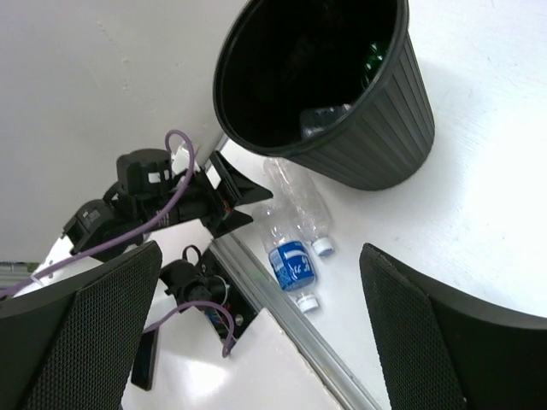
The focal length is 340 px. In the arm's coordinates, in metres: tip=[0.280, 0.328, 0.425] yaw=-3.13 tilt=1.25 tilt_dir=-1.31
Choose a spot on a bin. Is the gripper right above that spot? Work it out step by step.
Bin: pixel (291, 57)
Spot straight below the gripper: (441, 289)
Gap right in the picture ≈ -0.124 m
Gap up in the picture ≈ 0.318 m
Picture right, in the arm's axes = (cos(yaw), sin(yaw)) = (cos(-3.13), sin(-3.13)) = (-1.000, -0.012)
Picture up, in the arm's axes = (-sin(yaw), cos(yaw)) = (0.012, -1.000)
Move = gap right × picture right + gap up × picture up = -0.124 × (-1.000, -0.012) + 0.318 × (0.012, -1.000) = (0.128, -0.317) m
Goal = tip + move = (0.280, 0.328) + (0.128, -0.317) = (0.408, 0.011) m
Length of the move = √(0.128² + (-0.317)²) = 0.342 m
Lined up (within 0.02 m)? 0.342 ≥ 0.02, so no
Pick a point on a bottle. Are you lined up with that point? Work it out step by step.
Bottle: pixel (287, 254)
Spot straight below the gripper: (441, 289)
Gap right in the picture ≈ -0.223 m
Gap up in the picture ≈ 0.062 m
Picture right, in the arm's axes = (cos(yaw), sin(yaw)) = (cos(-3.13), sin(-3.13)) = (-1.000, -0.012)
Picture up, in the arm's axes = (-sin(yaw), cos(yaw)) = (0.012, -1.000)
Move = gap right × picture right + gap up × picture up = -0.223 × (-1.000, -0.012) + 0.062 × (0.012, -1.000) = (0.224, -0.059) m
Goal = tip + move = (0.280, 0.328) + (0.224, -0.059) = (0.504, 0.269) m
Length of the move = √(0.224² + (-0.059)²) = 0.232 m
Lined up (within 0.02 m)? 0.232 ≥ 0.02, so no
